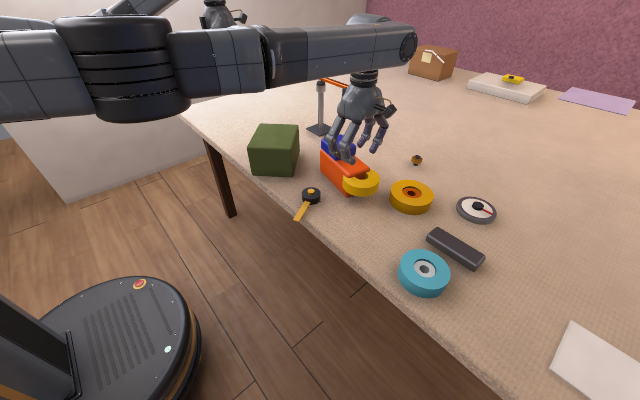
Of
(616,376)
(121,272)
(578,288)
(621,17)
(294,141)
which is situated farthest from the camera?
(621,17)

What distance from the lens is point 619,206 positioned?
797mm

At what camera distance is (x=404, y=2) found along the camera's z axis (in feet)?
8.00

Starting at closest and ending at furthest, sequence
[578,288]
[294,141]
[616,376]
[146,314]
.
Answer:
[616,376] → [578,288] → [294,141] → [146,314]

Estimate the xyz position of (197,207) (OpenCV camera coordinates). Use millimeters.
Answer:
(-830, 51, 1855)

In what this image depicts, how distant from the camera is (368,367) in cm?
112.2

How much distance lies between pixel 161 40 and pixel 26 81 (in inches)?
5.13

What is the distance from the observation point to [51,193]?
1.96 metres

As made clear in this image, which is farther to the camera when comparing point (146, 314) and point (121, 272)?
point (121, 272)

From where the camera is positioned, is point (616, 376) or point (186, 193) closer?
point (616, 376)

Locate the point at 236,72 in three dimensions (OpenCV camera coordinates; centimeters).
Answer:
(-10.0, -15.3, 32.9)

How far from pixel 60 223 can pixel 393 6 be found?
10.256 ft

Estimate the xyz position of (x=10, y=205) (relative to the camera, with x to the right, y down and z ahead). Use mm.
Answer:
(-2108, 37, 1865)

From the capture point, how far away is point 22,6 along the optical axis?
134.4cm

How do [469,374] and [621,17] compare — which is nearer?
[469,374]

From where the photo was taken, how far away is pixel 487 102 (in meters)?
1.39

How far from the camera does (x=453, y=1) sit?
7.080ft

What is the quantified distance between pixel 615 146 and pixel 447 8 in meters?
1.77

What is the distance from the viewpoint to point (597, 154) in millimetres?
1015

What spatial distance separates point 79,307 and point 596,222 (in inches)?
68.06

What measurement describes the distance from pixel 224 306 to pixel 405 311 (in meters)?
1.02

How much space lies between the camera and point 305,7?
2.31m

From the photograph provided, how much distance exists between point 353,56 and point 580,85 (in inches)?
88.80
